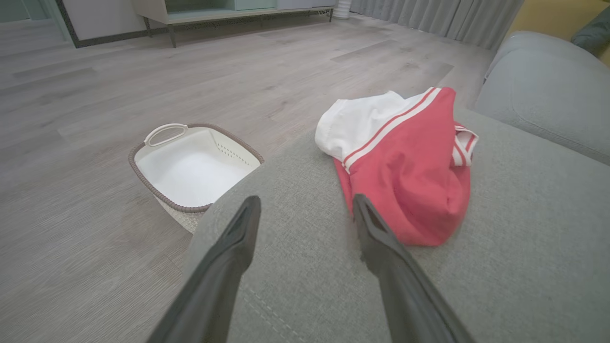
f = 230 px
Query: i need the depth for the spot at pixel <244, 56>
[m] Tell me briefly.
Result: Roughly 1.58 m.
Query: i need the depth for the spot at pixel <295, 96>
[m] Tell me briefly.
Result: Roughly 1.21 m.
Query: i need the depth for the spot at pixel <381, 15>
[m] Tell me briefly.
Result: Roughly 3.27 m.
Query: i need the depth for the spot at pixel <267, 23>
[m] Tell me briefly.
Result: Roughly 2.38 m.
Query: i need the depth for the spot at pixel <101, 79>
[m] Tell me briefly.
Result: Roughly 1.17 m.
Query: i need the depth for the spot at pixel <464, 197>
[m] Tell me briefly.
Result: Roughly 0.21 m.
Query: Say the depth of the spot at pixel <268, 16>. [m] Tell me briefly.
Result: The spot at pixel <268, 16> sits about 2.49 m away.
